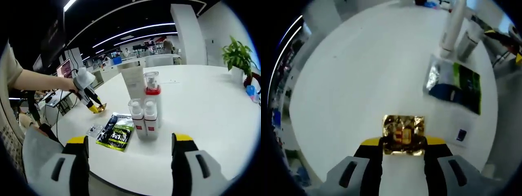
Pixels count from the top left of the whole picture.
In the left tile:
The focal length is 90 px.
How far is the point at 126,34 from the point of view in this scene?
4.227 m

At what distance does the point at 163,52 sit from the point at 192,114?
12.807 feet

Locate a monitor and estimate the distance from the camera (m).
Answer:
[65,69], 0.548 m

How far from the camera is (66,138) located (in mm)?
280

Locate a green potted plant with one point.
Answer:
[237,57]

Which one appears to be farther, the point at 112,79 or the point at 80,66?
the point at 80,66

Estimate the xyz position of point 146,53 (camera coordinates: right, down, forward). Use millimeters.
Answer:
(707, -1835, 3199)

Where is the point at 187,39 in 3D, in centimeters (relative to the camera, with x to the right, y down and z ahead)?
(163.3, -164.8, 158.0)

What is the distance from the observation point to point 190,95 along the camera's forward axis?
0.342 metres

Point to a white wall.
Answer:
(222, 28)

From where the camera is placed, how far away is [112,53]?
15.980ft

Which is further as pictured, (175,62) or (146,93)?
(175,62)

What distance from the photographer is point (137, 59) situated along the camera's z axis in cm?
254.4

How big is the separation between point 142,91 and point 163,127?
5.27 inches

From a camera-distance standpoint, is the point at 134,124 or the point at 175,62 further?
the point at 175,62

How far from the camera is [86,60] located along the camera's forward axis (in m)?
4.755

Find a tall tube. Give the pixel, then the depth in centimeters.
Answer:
(133,82), 21.8 centimeters

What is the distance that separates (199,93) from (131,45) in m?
5.619

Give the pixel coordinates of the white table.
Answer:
(203, 106)

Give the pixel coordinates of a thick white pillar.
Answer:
(187, 32)

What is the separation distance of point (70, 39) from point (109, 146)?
4.561 metres

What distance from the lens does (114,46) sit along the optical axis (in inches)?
191.20

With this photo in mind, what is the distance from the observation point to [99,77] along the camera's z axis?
142.84 inches
